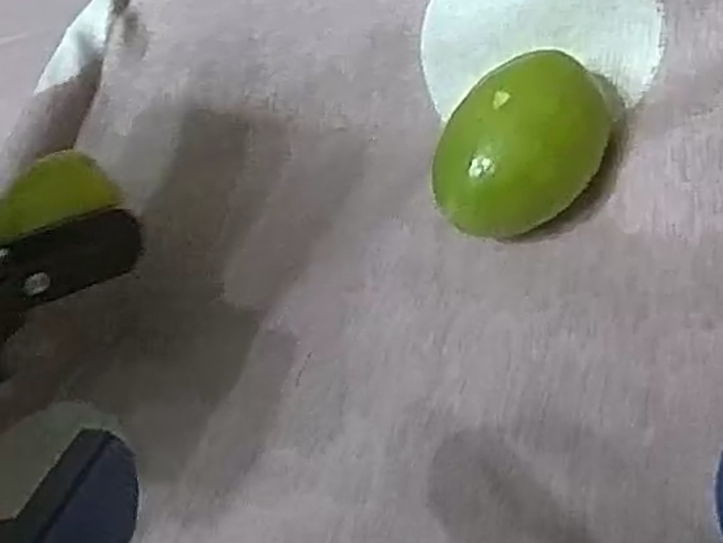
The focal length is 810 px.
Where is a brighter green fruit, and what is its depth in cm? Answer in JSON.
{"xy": [530, 132], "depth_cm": 18.0}
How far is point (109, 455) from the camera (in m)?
0.10
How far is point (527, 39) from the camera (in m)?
0.22
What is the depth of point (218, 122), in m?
0.26
